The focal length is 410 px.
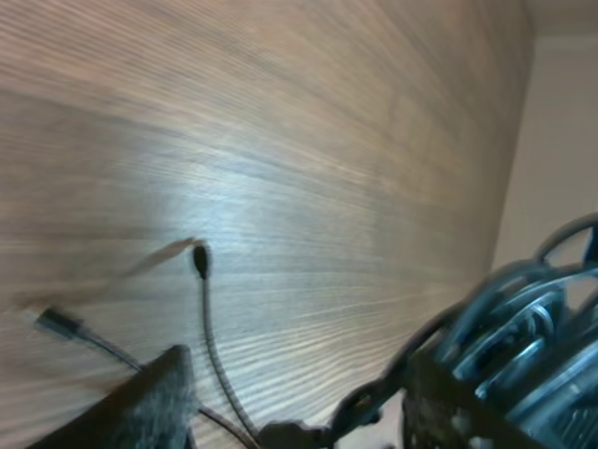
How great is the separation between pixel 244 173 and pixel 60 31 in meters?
0.12

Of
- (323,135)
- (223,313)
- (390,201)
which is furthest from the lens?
(390,201)

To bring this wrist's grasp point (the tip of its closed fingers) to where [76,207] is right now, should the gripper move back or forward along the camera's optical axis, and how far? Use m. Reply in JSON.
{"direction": "forward", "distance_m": 0.086}

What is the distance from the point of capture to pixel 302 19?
0.892 feet

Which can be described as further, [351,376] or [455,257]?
[455,257]

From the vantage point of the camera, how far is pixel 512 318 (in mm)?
121

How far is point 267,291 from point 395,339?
26.6cm

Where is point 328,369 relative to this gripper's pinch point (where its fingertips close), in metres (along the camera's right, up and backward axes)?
(0.028, -0.104, -0.288)

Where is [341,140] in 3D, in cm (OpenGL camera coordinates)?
(3.5, 6.9, -33.3)

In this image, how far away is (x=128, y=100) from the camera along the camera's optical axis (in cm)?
19.1

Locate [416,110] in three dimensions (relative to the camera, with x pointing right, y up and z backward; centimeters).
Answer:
(12.6, 12.2, -43.0)

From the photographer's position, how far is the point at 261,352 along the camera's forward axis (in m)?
0.30

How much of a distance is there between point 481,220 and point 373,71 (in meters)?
0.45

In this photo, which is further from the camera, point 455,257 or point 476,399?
point 455,257

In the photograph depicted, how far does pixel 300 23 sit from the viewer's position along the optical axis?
0.890 feet

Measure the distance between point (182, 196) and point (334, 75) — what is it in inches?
6.29

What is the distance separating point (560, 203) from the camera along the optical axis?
78.1 centimetres

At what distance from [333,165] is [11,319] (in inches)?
9.29

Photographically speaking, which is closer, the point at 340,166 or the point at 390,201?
the point at 340,166

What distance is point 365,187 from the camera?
0.38 metres

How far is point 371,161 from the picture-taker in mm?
377

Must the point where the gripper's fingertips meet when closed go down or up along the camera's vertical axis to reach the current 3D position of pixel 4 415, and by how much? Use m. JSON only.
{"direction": "down", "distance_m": 0.048}

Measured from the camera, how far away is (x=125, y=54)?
0.19 metres

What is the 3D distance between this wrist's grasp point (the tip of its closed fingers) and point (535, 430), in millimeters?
83

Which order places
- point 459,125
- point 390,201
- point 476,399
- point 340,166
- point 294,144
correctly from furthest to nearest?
point 459,125 → point 390,201 → point 340,166 → point 294,144 → point 476,399

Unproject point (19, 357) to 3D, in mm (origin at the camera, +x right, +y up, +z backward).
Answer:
(-121, -57, -174)

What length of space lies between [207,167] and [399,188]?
0.836 feet
